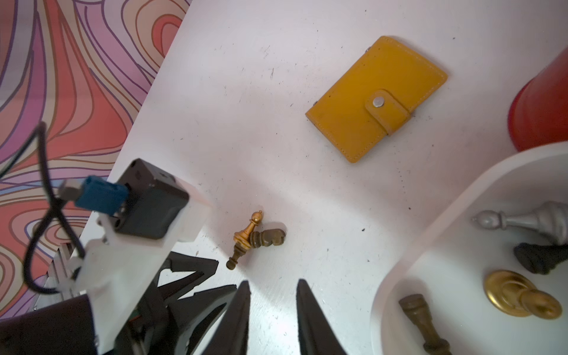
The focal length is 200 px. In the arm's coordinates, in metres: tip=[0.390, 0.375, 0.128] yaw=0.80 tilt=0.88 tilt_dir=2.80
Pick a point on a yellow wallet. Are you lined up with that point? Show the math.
Yellow wallet: at (369, 102)
Spot straight below the gripper: (328, 267)
Gap right in the picture ~ 0.057 m
Gap up in the picture ~ 0.144 m
Picture right, in the arm's axes = (cos(yaw), sin(yaw)) = (cos(0.80), sin(0.80)) = (0.697, 0.717)
Picture up, in the arm's axes = (-sin(yaw), cos(yaw)) = (-0.717, 0.697)
Move = gap right * picture right + gap up * picture up = 0.057 * (0.697, 0.717) + 0.144 * (-0.717, 0.697) = (-0.064, 0.141) m
Target = tip + move = (0.390, 0.375) + (-0.064, 0.141) = (0.326, 0.516) m
Length of the move = sqrt((-0.064)**2 + 0.141**2) = 0.155 m
Lined up (within 0.02 m)? 0.155 >= 0.02, so no
